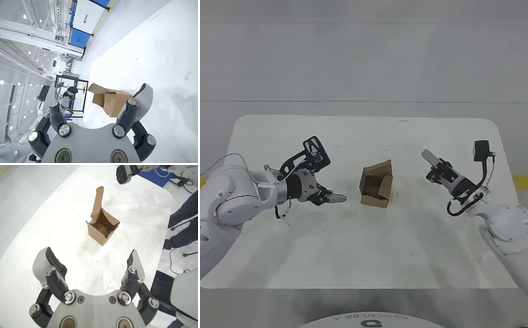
- Estimate the camera's range to pixel 16,211.
A: 2881 millimetres B: 1018 millimetres C: 605 millimetres D: 1713 millimetres
- B: 1018 millimetres
- Give an estimate of the distance between pixel 154,256 and pixel 59,182.
A: 1722 millimetres B: 3721 millimetres
- A: 1722 millimetres
- How far is pixel 107,214 away from pixel 87,207?
A: 44 millimetres B: 149 millimetres C: 81 millimetres D: 272 millimetres
- B: 149 millimetres
- What's the camera's distance to pixel 138,301?
A: 104 millimetres B: 269 millimetres C: 167 millimetres
- B: 269 millimetres
- Which one is more in the foreground, pixel 68,209 or pixel 107,214?
A: pixel 68,209 B: pixel 107,214
- B: pixel 107,214
